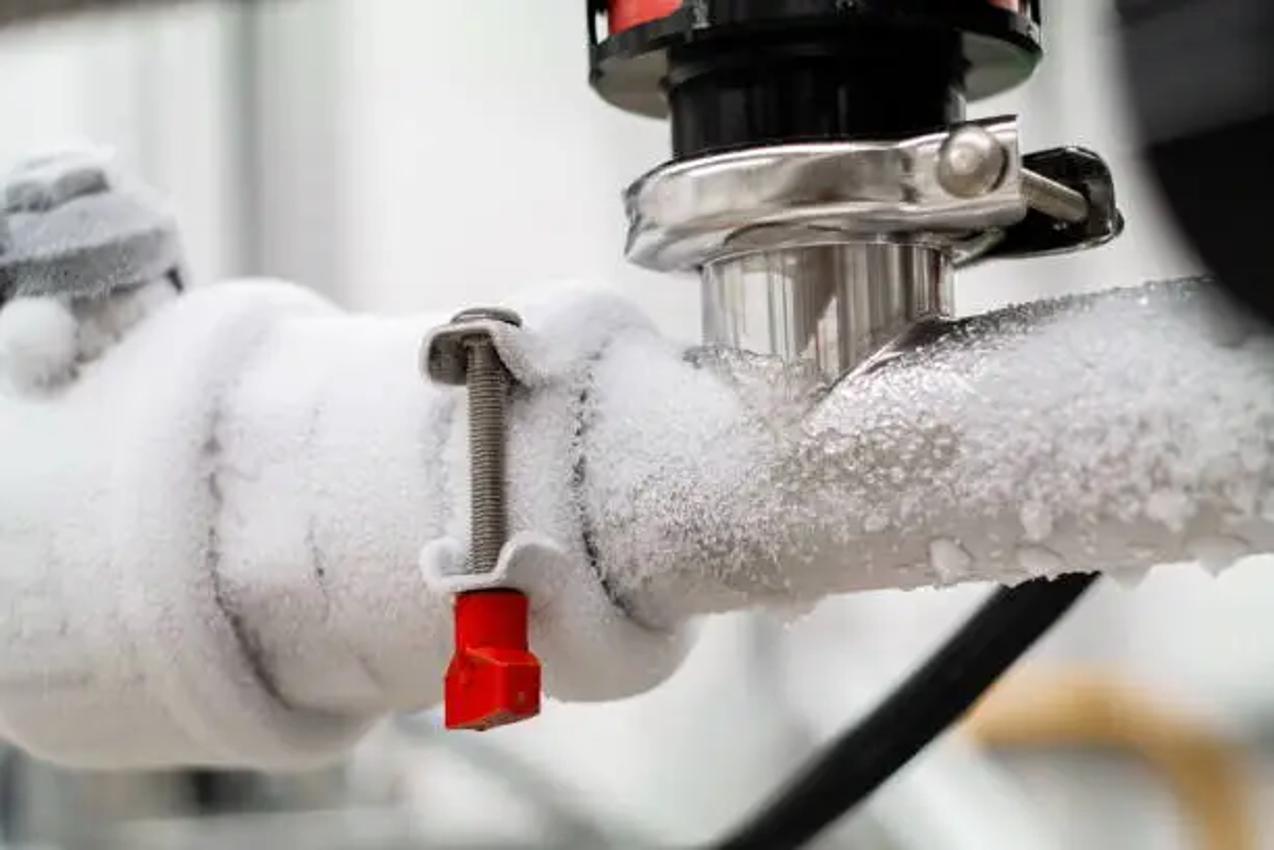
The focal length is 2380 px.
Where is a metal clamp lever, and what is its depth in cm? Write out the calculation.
Pixel: (483, 613)
Endpoints: (475, 309), (496, 726)
Size in pixels = sqrt((496 - 475)^2 + (726 - 309)^2) = 418 px
Real size ≈ 6.7 cm
Distance = focal length * real size / size in pixels = 2380 * 6.7 / 418 = 38.1 cm
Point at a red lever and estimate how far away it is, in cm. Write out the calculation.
Pixel: (492, 663)
Endpoints: (488, 728), (496, 590)
Size in pixels = sqrt((496 - 488)^2 + (728 - 590)^2) = 138 px
Real size ≈ 2.2 cm
Distance = focal length * real size / size in pixels = 2380 * 2.2 / 138 = 37.9 cm
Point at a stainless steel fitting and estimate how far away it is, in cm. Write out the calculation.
Pixel: (842, 236)
Endpoints: (633, 261), (1112, 194)
Size in pixels = sqrt((1112 - 633)^2 + (261 - 194)^2) = 484 px
Real size ≈ 7.9 cm
Distance = focal length * real size / size in pixels = 2380 * 7.9 / 484 = 38.8 cm
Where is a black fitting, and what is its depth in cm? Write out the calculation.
Pixel: (812, 88)
Endpoints: (669, 101), (962, 76)
Size in pixels = sqrt((962 - 669)^2 + (101 - 76)^2) = 294 px
Real size ≈ 4.8 cm
Distance = focal length * real size / size in pixels = 2380 * 4.8 / 294 = 38.9 cm
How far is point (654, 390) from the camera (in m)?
0.395
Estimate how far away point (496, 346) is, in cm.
38.9
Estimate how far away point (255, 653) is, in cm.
42.8
